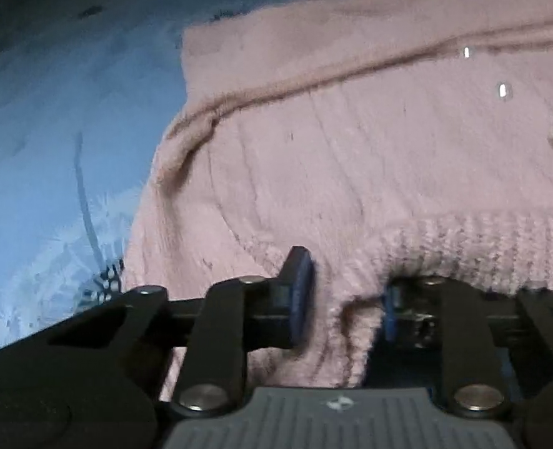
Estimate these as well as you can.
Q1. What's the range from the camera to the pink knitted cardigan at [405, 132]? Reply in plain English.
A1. 24.2 centimetres or so.

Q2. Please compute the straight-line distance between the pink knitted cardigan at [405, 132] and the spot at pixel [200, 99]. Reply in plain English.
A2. Roughly 14.3 centimetres.

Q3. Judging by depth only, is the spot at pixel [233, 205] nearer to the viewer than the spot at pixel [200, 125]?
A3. yes

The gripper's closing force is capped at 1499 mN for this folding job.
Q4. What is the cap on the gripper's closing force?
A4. 1499 mN

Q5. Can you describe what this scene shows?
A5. A pale pink knitted item is spread over a blue surface that has a lighter pattern on it. A dark gripper reaches in from the bottom of the view, and a fold of the knit is bunched up by its fingers.

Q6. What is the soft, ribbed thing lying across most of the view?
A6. A pink knitted garment or cloth

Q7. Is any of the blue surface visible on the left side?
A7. Yes, the blue surface can be seen on the left.

